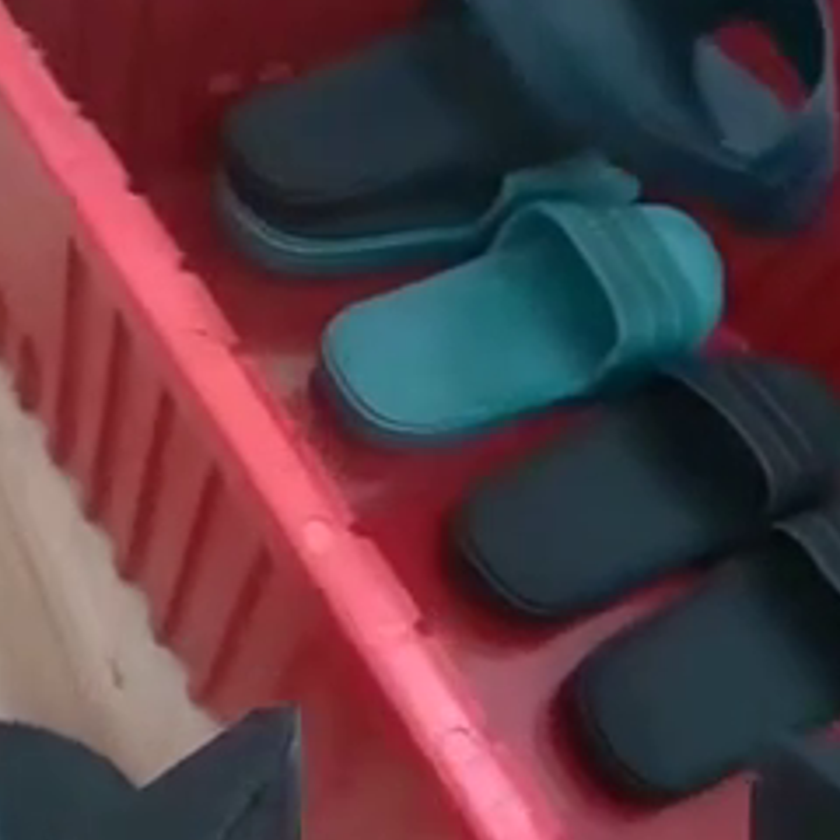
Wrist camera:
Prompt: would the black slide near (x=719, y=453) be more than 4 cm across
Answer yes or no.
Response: Yes

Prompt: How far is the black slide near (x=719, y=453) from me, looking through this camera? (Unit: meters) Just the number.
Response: 0.559

